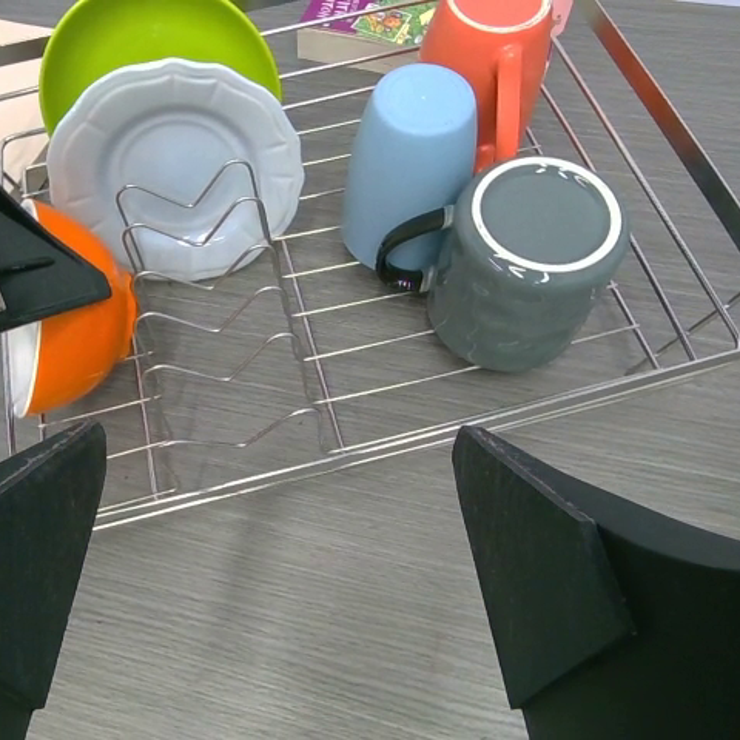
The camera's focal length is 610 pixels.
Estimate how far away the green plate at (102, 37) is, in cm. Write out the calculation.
True size ≈ 12.8 cm
Edge pixels: (40, 70), (261, 38)
Size in the image = √((261 - 40)² + (70 - 38)²) = 223 px
Depth = focal length · true size / size in the image = 610 · 12.8 / 223 = 35.0 cm
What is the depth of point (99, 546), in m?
0.353
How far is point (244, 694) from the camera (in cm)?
31.6
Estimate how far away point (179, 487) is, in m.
0.363
